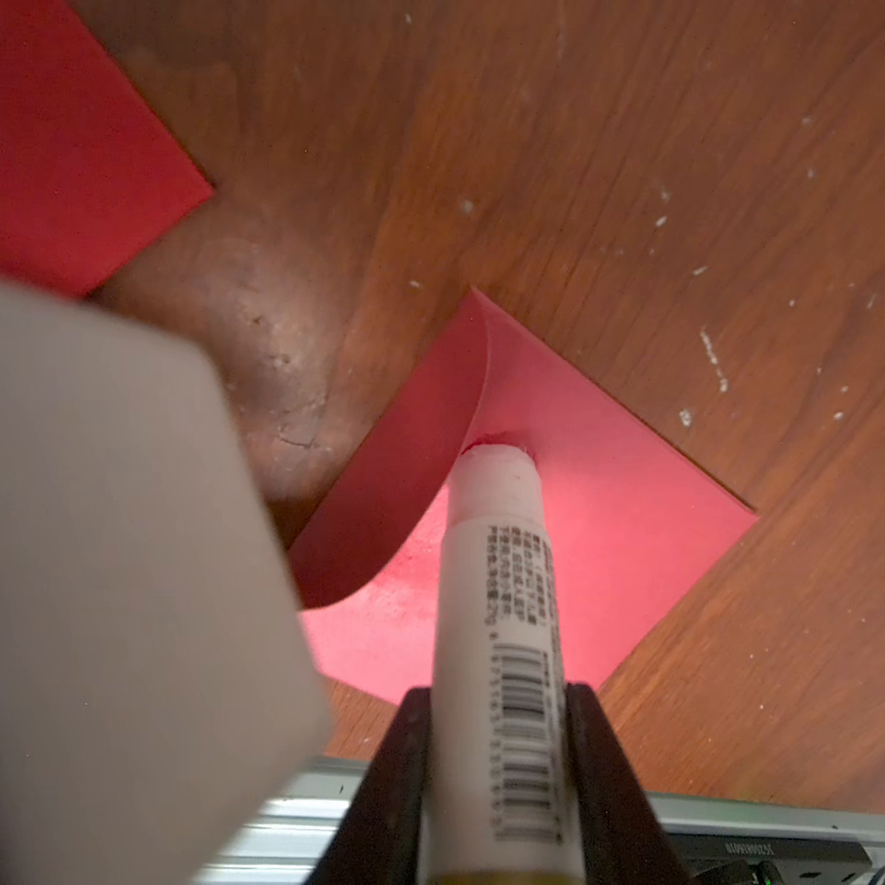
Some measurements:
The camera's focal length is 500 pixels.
<question>Measuring how far the white glue stick located at (502, 803) is from the red envelope located at (1, 155), with the tape's end hooked on the red envelope located at (1, 155), which way does the tape run across the photo: right or left?</question>
<answer>Right.</answer>
<question>Counting objects from the left edge of the photo, would the white glue stick located at (502, 803) be counted before the red envelope located at (1, 155)?</question>
<answer>No.</answer>
